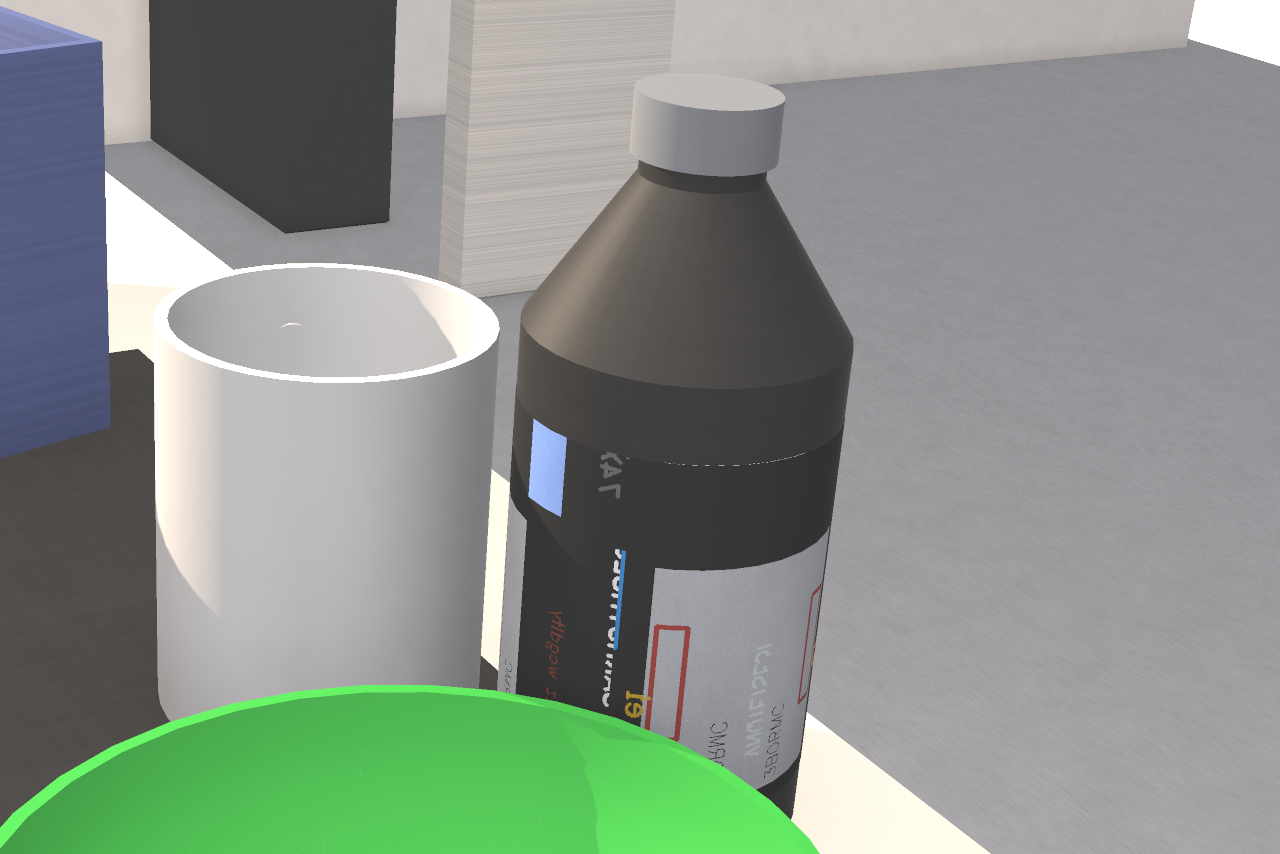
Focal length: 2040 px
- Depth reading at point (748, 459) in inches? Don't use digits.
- Sixteen inches
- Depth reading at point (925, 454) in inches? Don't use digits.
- One hundred eleven inches
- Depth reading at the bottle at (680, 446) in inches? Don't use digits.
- Sixteen inches
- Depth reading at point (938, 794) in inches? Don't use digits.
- Eighty inches
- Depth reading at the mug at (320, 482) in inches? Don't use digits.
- Seventeen inches
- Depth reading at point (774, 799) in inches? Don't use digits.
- Seventeen inches
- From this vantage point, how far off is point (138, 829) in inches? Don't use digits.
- Fifteen inches
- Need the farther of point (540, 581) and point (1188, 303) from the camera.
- Point (1188, 303)
